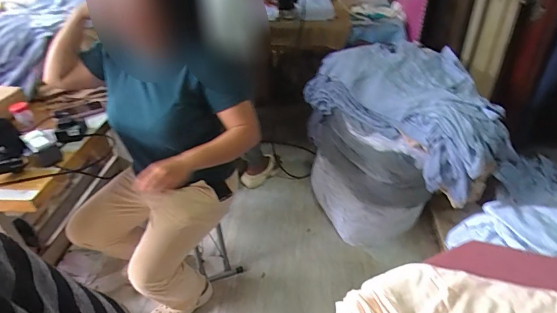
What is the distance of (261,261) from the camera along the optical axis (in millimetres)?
1567

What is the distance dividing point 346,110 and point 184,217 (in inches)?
29.87

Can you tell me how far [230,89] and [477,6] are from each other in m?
0.982

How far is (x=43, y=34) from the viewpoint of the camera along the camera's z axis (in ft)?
3.787

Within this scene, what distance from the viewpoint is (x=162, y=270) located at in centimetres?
109.3

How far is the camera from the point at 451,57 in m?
1.430

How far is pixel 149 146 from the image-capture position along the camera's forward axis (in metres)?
1.096

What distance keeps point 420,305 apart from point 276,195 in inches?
59.60

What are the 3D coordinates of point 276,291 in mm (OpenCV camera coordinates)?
(-7, 549, 1487)

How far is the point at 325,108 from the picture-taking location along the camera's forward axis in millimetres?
1667

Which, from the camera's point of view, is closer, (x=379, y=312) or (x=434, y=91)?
(x=379, y=312)

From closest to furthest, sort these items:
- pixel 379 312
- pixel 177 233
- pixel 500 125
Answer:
pixel 379 312
pixel 177 233
pixel 500 125

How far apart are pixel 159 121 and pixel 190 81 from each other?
0.158 m

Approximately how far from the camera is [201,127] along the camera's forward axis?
1.063 metres

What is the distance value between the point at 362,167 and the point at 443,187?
1.086ft

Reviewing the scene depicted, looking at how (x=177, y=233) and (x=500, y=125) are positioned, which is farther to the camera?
(x=500, y=125)

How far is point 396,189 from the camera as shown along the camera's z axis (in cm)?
146.5

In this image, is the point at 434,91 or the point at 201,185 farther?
the point at 434,91

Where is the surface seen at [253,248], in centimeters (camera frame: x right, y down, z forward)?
(-11.7, 43.7, 173.2)

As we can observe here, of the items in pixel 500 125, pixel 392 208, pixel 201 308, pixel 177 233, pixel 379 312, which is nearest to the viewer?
pixel 379 312

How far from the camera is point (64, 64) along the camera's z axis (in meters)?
1.051

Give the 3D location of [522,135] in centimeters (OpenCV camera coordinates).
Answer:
(113.3, -9.9, 169.7)

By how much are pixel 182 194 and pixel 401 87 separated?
0.919 metres
